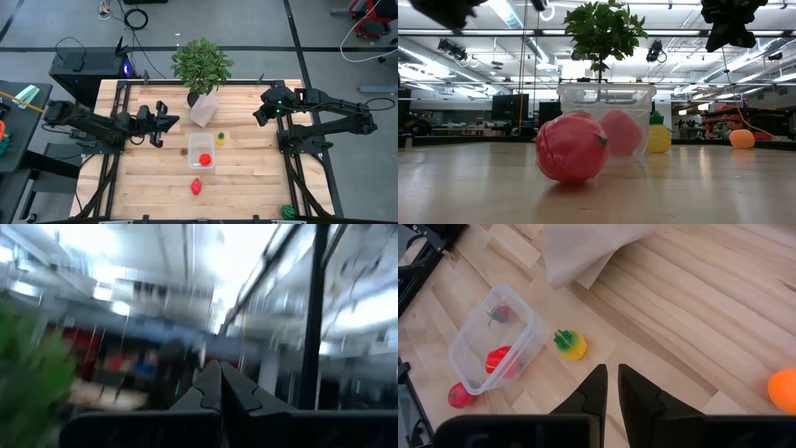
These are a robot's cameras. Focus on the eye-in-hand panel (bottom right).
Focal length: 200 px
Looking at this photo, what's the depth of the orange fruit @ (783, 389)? 22.8 cm
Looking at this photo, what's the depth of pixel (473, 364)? 39.3 cm
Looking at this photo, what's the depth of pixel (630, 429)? 8.7 cm
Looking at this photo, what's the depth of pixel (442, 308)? 53.1 cm
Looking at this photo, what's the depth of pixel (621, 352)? 33.4 cm
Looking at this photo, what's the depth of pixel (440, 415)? 45.5 cm
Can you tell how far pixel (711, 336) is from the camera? 29.2 cm
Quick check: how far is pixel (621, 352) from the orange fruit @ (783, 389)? 20.4 cm
